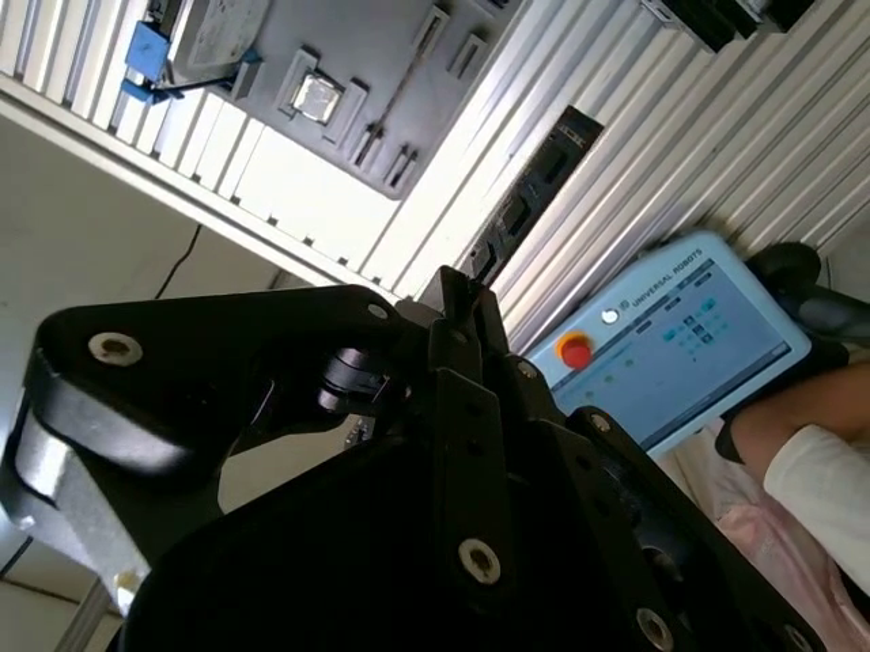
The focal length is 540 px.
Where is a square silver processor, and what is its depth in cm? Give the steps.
Pixel: (316, 101)
Edge pixels: (307, 116), (327, 79)
Apparent size = sqrt((327 - 307)^2 + (116 - 79)^2) = 42 px
Real size ≈ 3.5 cm
Distance = focal length * real size / apparent size = 540 * 3.5 / 42 = 45.0 cm
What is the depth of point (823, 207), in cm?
52.0
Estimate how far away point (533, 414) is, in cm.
10.7
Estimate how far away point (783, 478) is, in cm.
70.7
